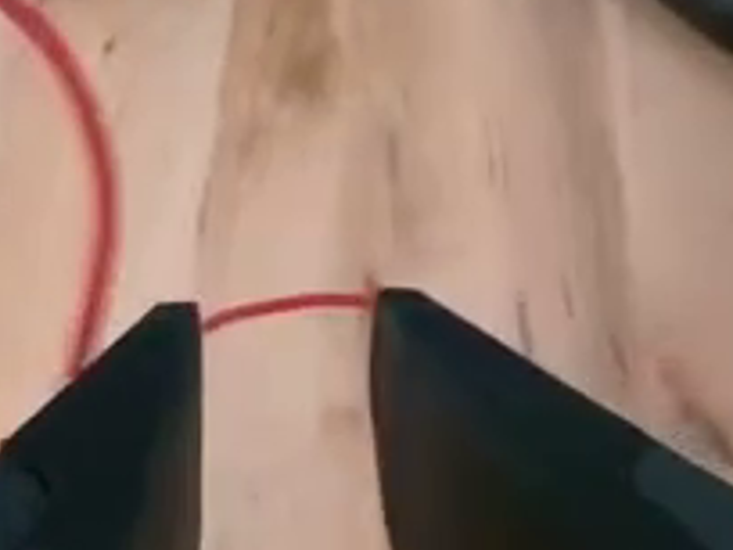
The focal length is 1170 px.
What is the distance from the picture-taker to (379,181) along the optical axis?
0.381 meters

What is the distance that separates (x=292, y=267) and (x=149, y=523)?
30.4cm

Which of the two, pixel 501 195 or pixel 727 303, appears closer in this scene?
pixel 727 303

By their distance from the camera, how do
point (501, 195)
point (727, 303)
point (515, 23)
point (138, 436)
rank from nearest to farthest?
point (138, 436), point (727, 303), point (501, 195), point (515, 23)

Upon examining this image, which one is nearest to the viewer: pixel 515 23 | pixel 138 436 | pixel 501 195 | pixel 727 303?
pixel 138 436

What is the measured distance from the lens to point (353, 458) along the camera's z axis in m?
0.330

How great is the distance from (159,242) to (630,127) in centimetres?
15.4

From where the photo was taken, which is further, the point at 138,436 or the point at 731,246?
the point at 731,246

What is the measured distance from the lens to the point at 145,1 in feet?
1.486

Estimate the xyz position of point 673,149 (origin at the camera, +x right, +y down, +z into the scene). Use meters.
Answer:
(0.091, -0.039, 0.367)

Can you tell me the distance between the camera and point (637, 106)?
0.380 meters

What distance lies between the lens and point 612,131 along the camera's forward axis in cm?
37.6

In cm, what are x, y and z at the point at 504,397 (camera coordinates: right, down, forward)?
(0.9, 0.8, 8.5)

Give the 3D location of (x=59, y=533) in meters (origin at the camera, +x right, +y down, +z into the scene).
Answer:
(-0.016, 0.014, 0.062)

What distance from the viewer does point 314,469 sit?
1.085 feet

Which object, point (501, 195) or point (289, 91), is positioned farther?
point (289, 91)

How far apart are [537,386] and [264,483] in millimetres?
251

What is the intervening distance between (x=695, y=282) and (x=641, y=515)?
0.928 feet

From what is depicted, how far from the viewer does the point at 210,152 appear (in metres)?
0.402

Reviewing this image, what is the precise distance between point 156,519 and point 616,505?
0.086ft

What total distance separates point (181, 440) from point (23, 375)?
0.985 feet

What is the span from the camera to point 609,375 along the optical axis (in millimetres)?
331

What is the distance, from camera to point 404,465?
9.8cm
